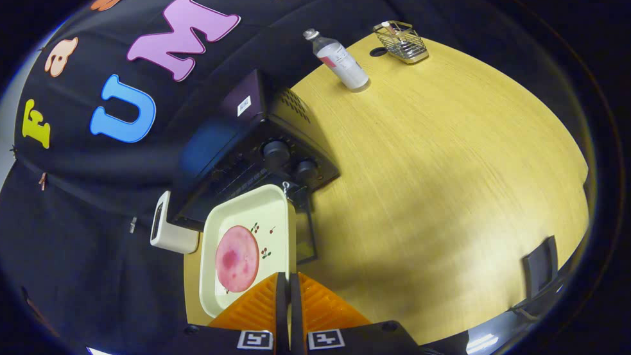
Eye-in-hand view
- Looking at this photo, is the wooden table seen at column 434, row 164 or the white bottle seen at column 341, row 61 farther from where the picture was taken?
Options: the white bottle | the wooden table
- the white bottle
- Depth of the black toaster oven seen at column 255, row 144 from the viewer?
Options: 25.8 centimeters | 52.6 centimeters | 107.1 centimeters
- 25.8 centimeters
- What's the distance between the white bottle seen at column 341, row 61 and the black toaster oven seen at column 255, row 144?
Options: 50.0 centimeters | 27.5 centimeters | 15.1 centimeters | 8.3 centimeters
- 27.5 centimeters
